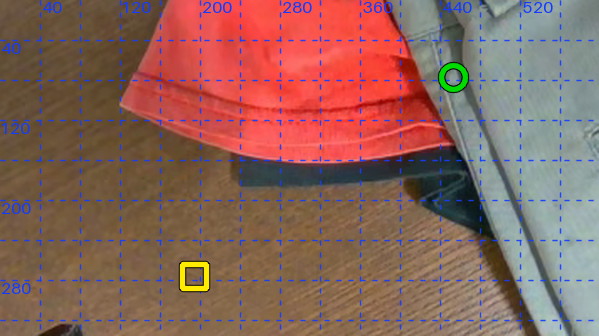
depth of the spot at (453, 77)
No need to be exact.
20cm.
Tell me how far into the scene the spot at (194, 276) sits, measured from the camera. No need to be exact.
23cm.
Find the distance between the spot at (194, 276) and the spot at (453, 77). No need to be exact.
13cm.
